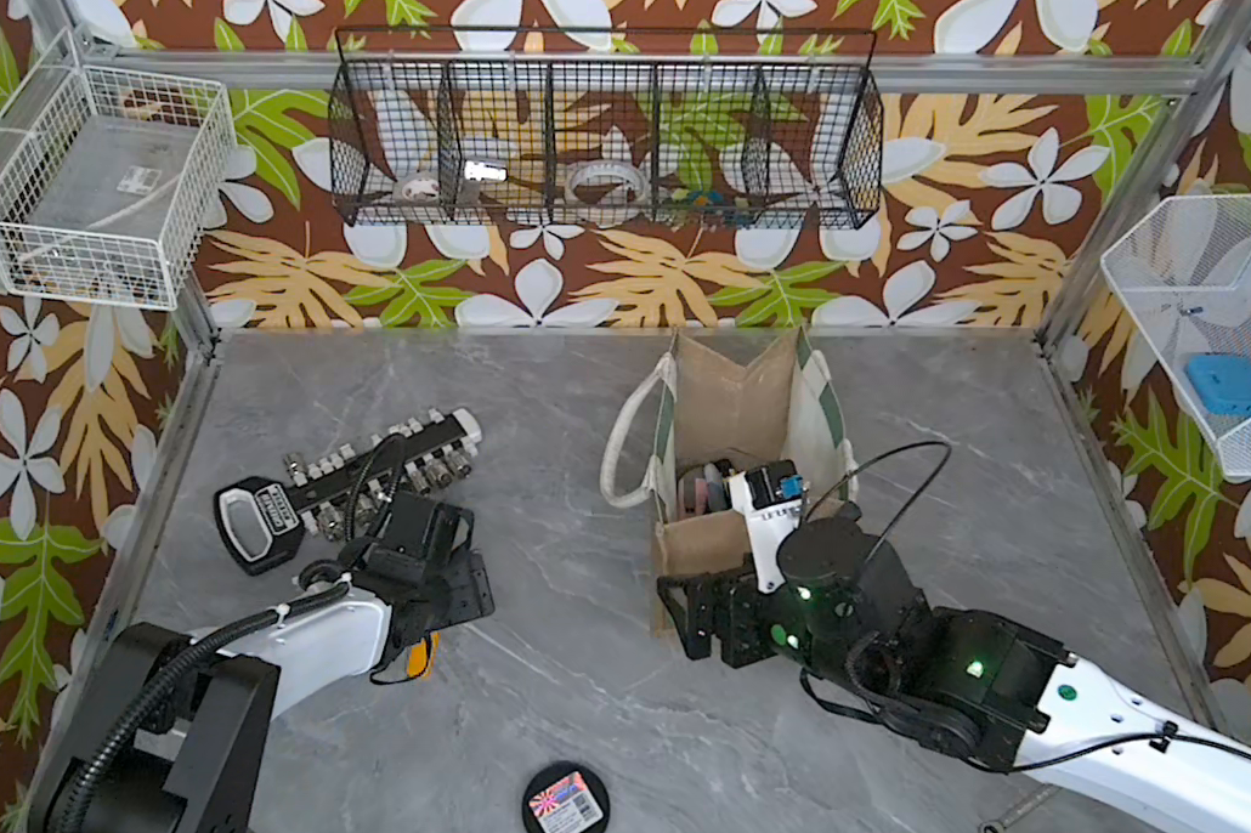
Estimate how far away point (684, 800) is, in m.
0.85
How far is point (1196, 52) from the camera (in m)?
0.94
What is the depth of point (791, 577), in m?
0.55
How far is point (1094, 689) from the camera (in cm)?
50.2
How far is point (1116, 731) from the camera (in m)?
0.48
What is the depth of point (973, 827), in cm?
83.2
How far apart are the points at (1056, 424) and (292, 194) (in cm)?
100.7
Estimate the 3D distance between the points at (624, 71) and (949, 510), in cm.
62.3
